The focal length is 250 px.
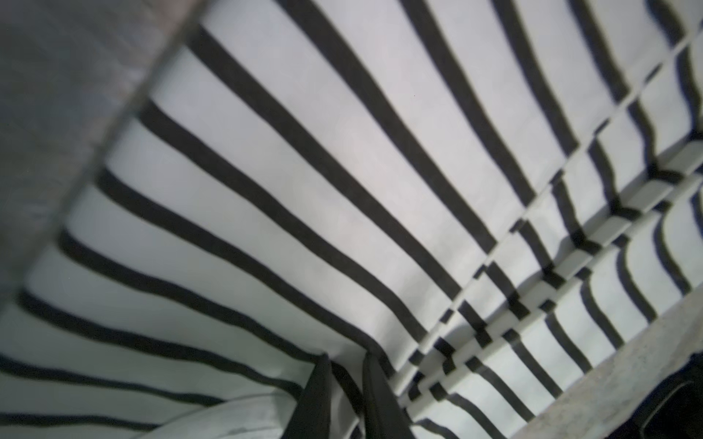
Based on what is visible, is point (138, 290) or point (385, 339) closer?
point (138, 290)

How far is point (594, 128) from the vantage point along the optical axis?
76 mm

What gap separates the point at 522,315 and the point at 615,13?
0.306 ft

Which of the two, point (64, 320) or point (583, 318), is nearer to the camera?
point (64, 320)

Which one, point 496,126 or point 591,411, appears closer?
point 496,126

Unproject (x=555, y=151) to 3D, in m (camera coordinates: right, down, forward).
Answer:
(0.065, -0.022, 0.077)

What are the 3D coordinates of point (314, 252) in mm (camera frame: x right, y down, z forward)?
(-10, 8, 78)

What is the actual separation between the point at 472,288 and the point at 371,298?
0.04 m

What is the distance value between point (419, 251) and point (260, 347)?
0.06 m

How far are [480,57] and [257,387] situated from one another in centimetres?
12.4

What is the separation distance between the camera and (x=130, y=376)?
8.2 cm

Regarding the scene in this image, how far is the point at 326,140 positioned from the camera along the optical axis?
65 mm

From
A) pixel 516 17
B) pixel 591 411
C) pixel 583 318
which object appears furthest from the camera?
pixel 591 411

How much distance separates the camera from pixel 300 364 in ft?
0.31

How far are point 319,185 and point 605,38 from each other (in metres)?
0.09

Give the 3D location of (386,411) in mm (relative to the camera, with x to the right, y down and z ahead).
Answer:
(11, 46, 66)

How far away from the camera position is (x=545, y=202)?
86 mm

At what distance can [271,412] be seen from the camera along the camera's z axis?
0.323 feet

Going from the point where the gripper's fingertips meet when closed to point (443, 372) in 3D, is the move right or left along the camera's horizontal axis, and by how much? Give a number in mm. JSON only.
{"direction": "right", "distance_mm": 43}

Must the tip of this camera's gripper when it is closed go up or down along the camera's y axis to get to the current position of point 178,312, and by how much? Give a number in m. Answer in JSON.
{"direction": "up", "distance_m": 0.026}

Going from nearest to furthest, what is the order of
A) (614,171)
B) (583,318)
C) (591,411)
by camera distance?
(614,171), (583,318), (591,411)

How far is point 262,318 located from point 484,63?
0.312ft

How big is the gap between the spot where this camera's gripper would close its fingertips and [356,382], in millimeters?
11

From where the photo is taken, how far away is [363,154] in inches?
2.67

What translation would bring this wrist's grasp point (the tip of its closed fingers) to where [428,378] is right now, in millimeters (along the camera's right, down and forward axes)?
(37, 12, 15)

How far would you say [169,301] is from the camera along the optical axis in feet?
0.24

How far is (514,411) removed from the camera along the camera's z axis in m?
0.13
